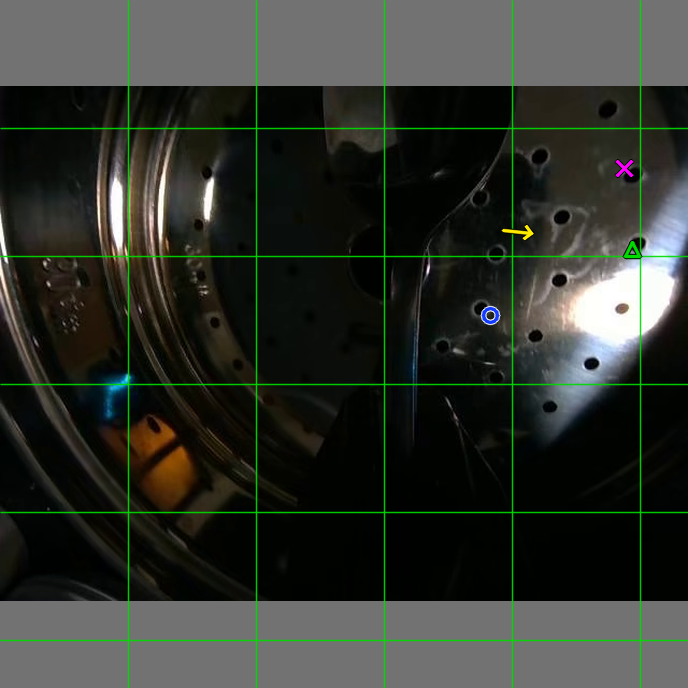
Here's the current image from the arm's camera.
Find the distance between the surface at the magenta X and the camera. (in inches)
5.4
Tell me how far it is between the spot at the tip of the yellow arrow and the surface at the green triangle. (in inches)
1.1
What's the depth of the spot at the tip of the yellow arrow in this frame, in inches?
5.5
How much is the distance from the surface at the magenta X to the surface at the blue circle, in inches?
2.4
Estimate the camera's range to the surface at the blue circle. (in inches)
5.7
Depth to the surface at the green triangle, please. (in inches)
5.1
